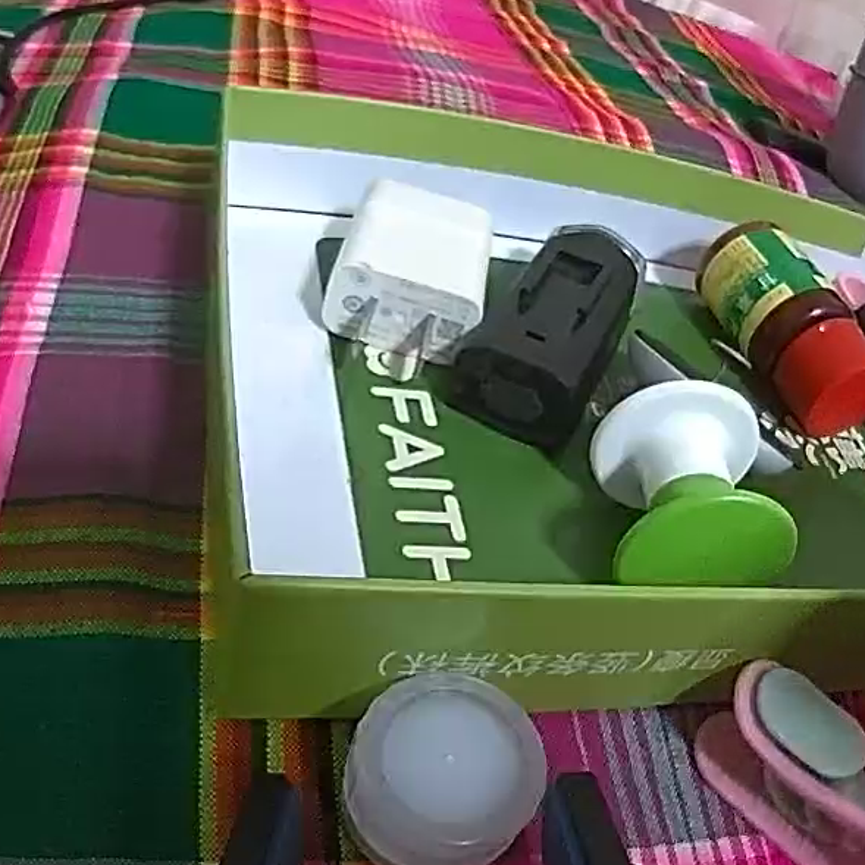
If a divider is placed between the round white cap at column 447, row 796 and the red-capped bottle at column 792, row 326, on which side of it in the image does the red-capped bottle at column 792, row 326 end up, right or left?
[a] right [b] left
[a]
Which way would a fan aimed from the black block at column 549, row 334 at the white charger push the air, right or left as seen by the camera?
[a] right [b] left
[b]
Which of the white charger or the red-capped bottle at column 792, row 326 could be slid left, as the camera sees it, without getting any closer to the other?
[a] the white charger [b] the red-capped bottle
[a]
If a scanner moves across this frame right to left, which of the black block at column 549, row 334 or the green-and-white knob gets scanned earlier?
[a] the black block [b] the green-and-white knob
[b]
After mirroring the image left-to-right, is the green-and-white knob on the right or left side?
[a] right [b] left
[b]
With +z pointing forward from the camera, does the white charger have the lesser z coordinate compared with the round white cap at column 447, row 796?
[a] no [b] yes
[a]
